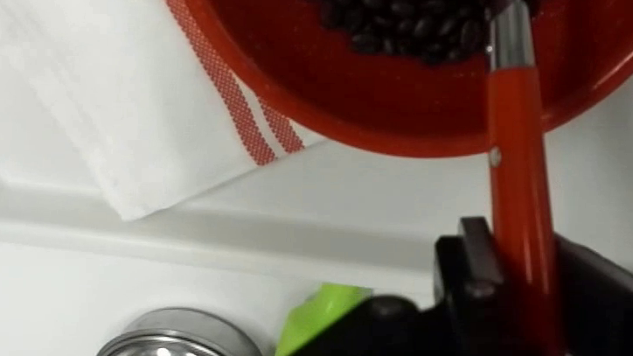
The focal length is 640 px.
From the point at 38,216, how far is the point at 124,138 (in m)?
0.064

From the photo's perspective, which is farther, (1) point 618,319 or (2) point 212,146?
(2) point 212,146

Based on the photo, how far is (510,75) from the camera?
153 millimetres

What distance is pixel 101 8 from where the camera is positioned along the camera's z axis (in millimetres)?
268

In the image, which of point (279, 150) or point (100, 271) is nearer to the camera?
point (279, 150)

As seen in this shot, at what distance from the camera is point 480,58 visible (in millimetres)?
230

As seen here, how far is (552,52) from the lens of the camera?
21.1 cm

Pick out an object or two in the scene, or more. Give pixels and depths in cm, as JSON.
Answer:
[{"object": "spoon", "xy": [517, 129], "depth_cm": 14.9}, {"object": "red bowl", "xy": [343, 124], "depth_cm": 21.7}]

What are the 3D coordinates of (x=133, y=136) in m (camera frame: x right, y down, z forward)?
(-0.080, -0.018, 0.293)

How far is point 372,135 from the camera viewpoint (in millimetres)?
217

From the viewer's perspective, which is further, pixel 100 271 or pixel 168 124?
pixel 100 271

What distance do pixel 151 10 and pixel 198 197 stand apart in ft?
0.297

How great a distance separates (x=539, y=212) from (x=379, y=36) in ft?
0.375

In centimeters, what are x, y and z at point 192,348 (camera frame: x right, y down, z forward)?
(-6.4, 8.9, 34.1)

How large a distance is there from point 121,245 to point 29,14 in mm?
107

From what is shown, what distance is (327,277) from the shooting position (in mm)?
301

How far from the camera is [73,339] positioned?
1.251 feet

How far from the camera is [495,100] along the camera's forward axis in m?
0.154
